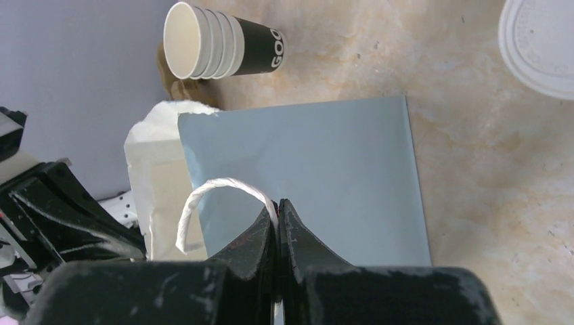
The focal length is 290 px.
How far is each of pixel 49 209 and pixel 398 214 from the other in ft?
1.104

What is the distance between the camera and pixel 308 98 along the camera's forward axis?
17.08 inches

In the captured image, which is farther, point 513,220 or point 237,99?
point 237,99

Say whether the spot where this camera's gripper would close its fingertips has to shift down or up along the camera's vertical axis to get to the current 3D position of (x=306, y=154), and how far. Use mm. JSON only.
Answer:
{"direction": "up", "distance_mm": 29}

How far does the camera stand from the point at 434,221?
1.105 ft

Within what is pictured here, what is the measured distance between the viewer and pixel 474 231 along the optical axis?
0.308 m

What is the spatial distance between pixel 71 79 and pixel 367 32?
0.644m

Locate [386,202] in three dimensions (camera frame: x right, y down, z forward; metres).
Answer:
(0.100, 0.039, 0.295)

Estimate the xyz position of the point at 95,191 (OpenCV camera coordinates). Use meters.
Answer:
(-0.550, 0.078, 0.829)

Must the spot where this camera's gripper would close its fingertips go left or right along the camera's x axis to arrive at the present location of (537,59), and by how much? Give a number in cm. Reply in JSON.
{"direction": "right", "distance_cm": 14.4}

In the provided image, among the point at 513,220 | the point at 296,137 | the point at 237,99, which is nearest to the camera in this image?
the point at 296,137

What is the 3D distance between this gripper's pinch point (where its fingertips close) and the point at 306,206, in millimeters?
86

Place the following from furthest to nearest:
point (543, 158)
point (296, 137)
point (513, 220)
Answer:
point (513, 220) → point (543, 158) → point (296, 137)

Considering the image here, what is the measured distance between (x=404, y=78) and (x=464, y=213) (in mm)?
162

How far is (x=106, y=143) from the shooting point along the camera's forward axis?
77.3 cm

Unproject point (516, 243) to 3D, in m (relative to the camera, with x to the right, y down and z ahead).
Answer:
(0.225, 0.077, 0.283)

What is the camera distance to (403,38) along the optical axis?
322 mm

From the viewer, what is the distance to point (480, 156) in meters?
0.291

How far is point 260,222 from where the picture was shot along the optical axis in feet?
0.361

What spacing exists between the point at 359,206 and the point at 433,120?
13.5 cm

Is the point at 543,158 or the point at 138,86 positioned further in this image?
the point at 138,86

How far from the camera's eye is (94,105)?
0.701 m

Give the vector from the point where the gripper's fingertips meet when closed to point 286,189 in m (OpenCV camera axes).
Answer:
(0.003, -0.002, 0.074)

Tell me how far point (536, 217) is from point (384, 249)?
14.1 centimetres

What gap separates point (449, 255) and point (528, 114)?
0.168 meters

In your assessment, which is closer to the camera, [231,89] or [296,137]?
[296,137]

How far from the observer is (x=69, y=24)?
0.585 m
